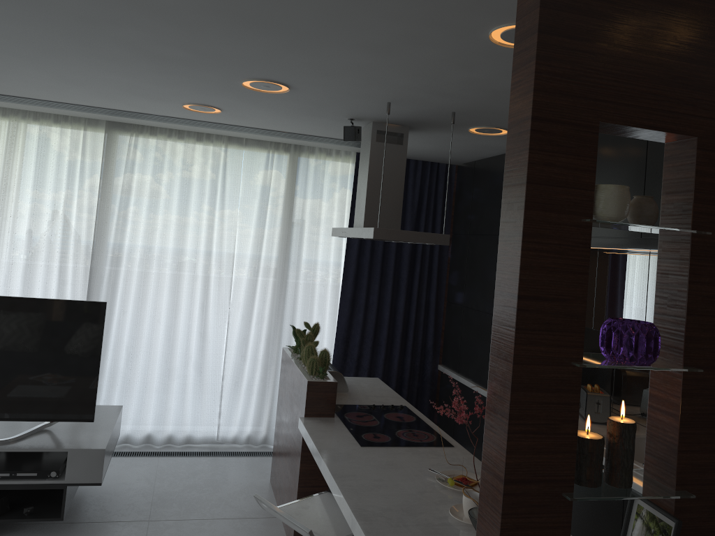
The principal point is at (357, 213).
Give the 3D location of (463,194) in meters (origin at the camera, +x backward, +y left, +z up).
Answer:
(-5.36, -0.93, 0.16)

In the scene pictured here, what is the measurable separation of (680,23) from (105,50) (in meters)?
2.40

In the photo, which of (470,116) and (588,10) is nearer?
(588,10)

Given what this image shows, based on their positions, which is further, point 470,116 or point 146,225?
point 146,225

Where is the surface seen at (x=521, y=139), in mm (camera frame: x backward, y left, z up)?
(-1415, -377, 169)

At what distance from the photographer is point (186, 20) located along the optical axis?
2.34m

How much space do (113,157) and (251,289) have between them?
5.03ft

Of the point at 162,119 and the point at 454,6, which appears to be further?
the point at 162,119

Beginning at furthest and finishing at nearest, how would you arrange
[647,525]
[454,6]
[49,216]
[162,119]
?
[49,216], [162,119], [454,6], [647,525]

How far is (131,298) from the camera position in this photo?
16.3 feet

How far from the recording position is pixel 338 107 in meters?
3.61

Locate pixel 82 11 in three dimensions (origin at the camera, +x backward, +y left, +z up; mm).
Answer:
(-2343, 1046, 766)

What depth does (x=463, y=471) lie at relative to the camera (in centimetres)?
281

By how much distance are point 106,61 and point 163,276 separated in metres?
2.35

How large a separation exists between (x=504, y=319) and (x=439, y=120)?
8.09 ft

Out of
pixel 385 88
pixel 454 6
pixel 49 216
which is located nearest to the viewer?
pixel 454 6

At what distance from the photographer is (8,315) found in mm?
3510

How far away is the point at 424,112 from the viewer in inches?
139

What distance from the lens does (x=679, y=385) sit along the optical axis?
4.84 feet

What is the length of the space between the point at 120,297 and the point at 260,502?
2908 millimetres

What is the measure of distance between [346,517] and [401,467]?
0.51 m

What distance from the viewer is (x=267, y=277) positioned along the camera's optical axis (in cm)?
519

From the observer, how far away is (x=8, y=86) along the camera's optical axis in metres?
3.86
